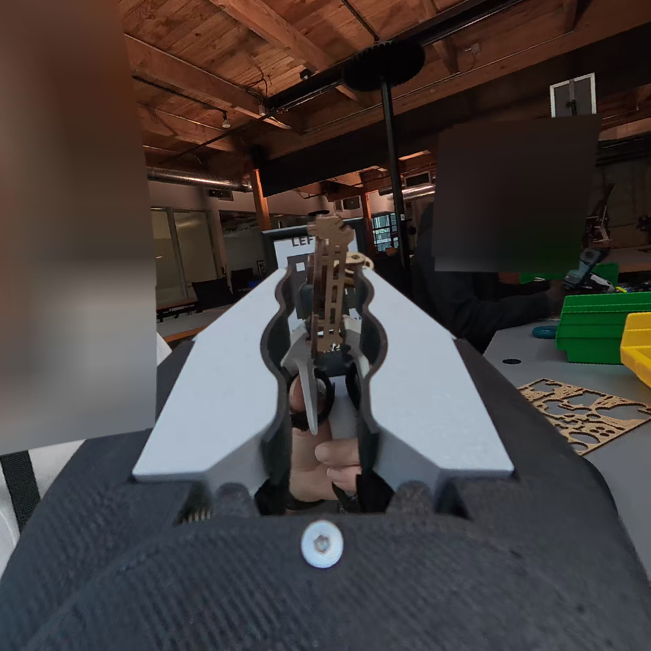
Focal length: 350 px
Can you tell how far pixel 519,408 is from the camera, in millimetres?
about 76 mm
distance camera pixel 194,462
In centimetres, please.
about 6.7 cm
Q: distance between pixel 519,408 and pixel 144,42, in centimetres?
about 469.5 cm
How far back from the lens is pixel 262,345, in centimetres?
about 9.6 cm
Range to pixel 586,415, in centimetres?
about 47.0 cm
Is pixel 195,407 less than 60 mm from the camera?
no
